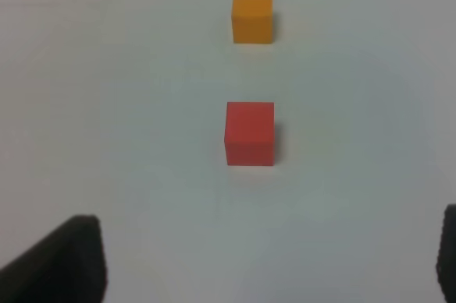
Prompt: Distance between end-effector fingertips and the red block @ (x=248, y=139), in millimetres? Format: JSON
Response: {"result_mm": 266}

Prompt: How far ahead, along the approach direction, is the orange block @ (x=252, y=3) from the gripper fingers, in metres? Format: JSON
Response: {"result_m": 0.394}

